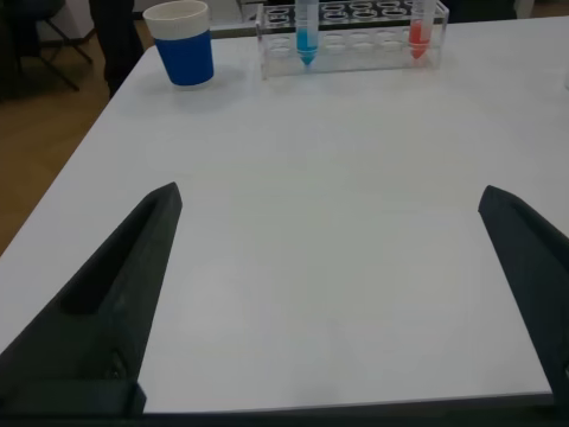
<question>How far is the point at [56, 121] from where the picture was taken? Roughly is fine.</question>
<answer>About 79 in.</answer>
<question>Distance to the point at [76, 53] exceeds distance to the point at [167, 316] by how much? Roughly is fine.</question>
<answer>About 96 in.</answer>
<question>I want to know how far the point at [5, 314] is from the camera. Roughly is fine.</question>
<answer>About 11 in.</answer>
<question>Find the distance between the point at [102, 76] and the camera. Roughly is fine.</question>
<answer>About 94 in.</answer>
<question>I'd like the distance from the camera to the point at [274, 151]. Roughly is fine.</question>
<answer>About 15 in.</answer>
<question>Please report the distance between the lens and the point at [221, 107]. Roughly is fine.</question>
<answer>About 18 in.</answer>
